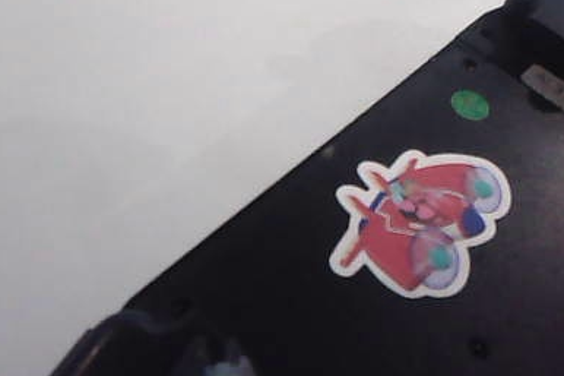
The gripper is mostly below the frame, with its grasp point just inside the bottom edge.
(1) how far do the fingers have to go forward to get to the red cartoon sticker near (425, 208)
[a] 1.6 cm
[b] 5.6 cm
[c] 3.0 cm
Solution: [b] 5.6 cm
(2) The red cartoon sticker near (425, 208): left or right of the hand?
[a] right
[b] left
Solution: [a] right
